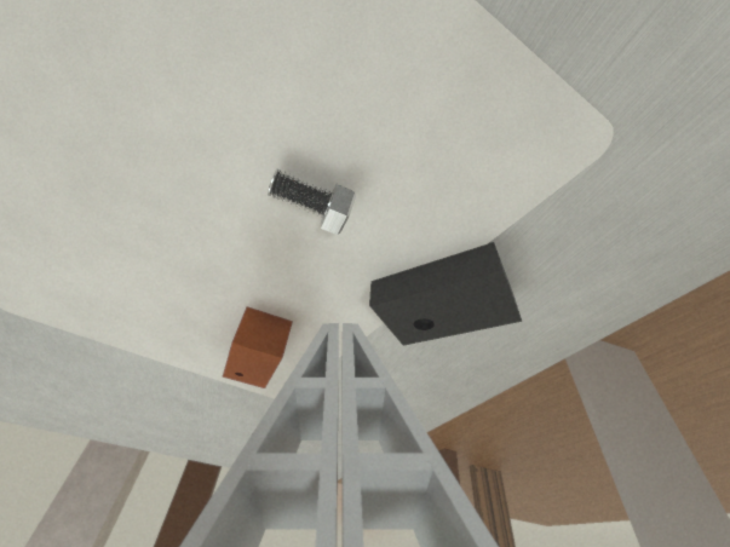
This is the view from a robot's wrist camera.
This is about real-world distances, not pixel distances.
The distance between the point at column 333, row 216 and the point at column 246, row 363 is 17.6 centimeters.
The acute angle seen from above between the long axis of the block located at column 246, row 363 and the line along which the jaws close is 68 deg.
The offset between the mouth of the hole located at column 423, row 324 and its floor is 0.6 centimeters.
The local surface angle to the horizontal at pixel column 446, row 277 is 89 deg.
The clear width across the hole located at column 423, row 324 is 1.5 centimeters.
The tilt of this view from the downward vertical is 47 deg.
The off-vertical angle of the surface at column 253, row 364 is 90 deg.
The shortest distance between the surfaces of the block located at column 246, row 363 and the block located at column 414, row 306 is 9.0 centimeters.
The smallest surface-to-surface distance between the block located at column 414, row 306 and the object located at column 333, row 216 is 6.1 centimeters.
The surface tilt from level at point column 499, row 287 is 0 deg.
